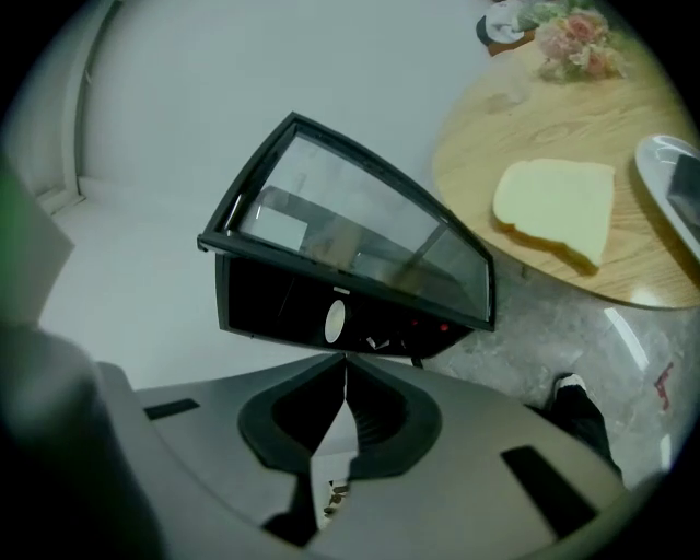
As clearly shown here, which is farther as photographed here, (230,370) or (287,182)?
(230,370)

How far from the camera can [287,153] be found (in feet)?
1.048

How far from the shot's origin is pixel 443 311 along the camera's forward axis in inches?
18.32

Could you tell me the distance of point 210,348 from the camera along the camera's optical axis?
0.466 metres

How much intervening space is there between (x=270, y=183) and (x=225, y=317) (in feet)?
1.267

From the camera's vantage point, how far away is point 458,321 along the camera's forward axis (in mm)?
497

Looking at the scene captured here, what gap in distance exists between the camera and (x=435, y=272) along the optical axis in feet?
1.603

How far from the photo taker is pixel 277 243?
273 mm

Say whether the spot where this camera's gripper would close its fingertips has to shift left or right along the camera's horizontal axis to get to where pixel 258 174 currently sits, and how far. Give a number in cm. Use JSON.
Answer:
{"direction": "left", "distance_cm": 16.8}

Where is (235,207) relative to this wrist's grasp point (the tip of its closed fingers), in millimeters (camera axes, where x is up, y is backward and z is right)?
(170, -133, -185)

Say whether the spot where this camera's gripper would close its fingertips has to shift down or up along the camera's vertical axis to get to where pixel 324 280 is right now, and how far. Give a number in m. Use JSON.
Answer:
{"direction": "up", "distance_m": 0.045}

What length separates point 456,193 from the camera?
8.78 inches

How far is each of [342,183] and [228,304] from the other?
0.431 m

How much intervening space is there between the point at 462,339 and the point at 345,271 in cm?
79.6

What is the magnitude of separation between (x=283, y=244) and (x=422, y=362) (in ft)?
3.300

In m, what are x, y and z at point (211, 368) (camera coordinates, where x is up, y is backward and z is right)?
(-0.316, -0.426, -0.466)

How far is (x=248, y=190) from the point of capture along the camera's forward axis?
25.8cm

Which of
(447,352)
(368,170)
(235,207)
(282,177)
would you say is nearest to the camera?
(235,207)

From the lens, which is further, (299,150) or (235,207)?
(299,150)

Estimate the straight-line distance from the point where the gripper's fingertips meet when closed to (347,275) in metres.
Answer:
0.221

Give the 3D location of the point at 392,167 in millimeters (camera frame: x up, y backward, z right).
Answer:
(303, -409, 123)

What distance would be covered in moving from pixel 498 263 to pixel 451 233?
15.30 inches

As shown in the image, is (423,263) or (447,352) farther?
(447,352)

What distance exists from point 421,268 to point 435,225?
185 millimetres

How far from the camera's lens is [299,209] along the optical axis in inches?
12.41

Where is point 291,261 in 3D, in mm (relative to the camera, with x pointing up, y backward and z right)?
(22, -259, -92)

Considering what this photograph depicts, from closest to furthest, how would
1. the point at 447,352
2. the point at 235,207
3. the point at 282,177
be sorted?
the point at 235,207 < the point at 282,177 < the point at 447,352
